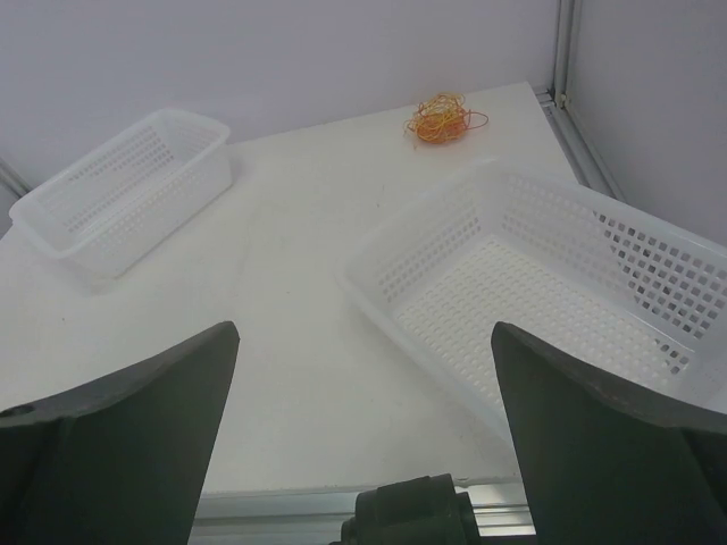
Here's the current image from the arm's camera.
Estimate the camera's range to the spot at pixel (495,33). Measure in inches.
31.8 inches or so.
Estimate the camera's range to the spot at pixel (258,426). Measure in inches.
19.8 inches or so.
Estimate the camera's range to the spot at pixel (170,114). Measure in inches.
34.7 inches or so.
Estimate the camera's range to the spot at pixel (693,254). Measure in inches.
16.0 inches or so.
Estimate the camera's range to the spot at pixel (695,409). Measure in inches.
2.8 inches or so.
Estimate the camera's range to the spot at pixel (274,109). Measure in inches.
35.8 inches or so.
